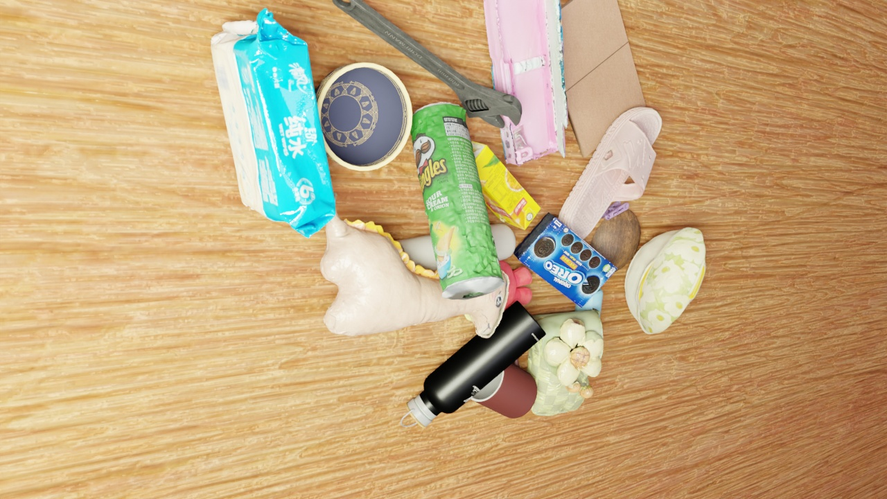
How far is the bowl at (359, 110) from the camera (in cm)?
69.4
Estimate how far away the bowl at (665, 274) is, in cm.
106.4
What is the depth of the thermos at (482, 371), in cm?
87.0
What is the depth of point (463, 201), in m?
0.683
